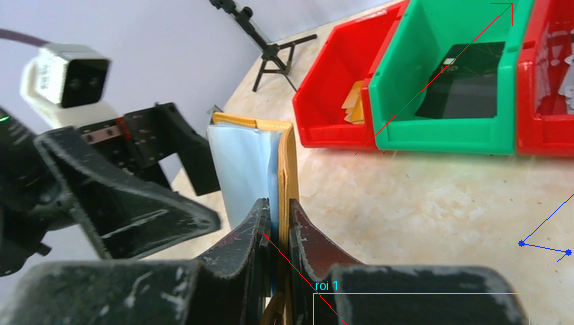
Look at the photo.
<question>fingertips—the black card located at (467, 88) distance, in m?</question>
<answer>0.270</answer>
